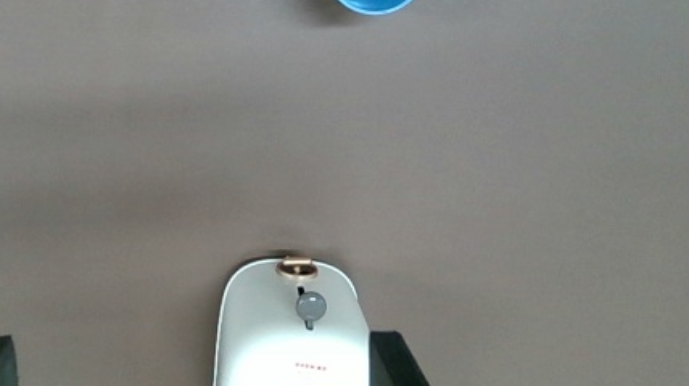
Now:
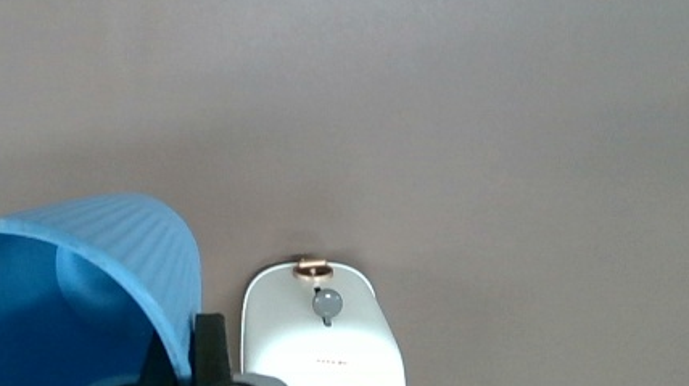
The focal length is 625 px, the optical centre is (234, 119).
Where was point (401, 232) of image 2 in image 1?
[389, 236]
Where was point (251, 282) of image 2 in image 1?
[232, 276]
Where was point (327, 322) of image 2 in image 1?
[309, 326]
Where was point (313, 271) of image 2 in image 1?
[297, 269]
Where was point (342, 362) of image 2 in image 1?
[321, 368]
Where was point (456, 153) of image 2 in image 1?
[452, 160]
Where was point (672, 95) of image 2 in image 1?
[675, 119]
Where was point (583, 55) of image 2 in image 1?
[590, 71]
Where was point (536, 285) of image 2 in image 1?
[520, 299]
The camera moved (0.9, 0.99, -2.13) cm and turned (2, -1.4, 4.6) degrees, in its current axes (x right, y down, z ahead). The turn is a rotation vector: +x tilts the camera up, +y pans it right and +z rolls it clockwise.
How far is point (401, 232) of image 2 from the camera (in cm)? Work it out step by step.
In image 1: (389, 236)
Lens distortion: small
With the camera's turn undone = (389, 236) rotated by (-2, 1.4, -4.6) degrees = (416, 246)
Disparity in x = 416 - 401 = 15 px
Pixels from centre = 416 - 234 = 182 px
Depth = (focal length * move right - pixels from centre * move ahead) / disparity = (625 * 0.9 - 182 * (-2.13)) / 15 = (562.5 - (-387.66)) / 15 = 950.16 / 15 = 63.3 cm
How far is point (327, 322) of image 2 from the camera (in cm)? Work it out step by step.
In image 1: (309, 326)
Lens distortion: small
With the camera's turn undone = (309, 326) rotated by (-2, 1.4, -4.6) degrees = (343, 344)
Disparity in y = 344 - 322 = 22 px
Pixels from centre = 344 - 119 = 225 px
Depth = (focal length * move down - pixels from centre * move ahead) / disparity = (625 * 0.99 - 225 * (-2.13)) / 22 = (618.75 - (-479.25)) / 22 = 1098 / 22 = 49.9 cm
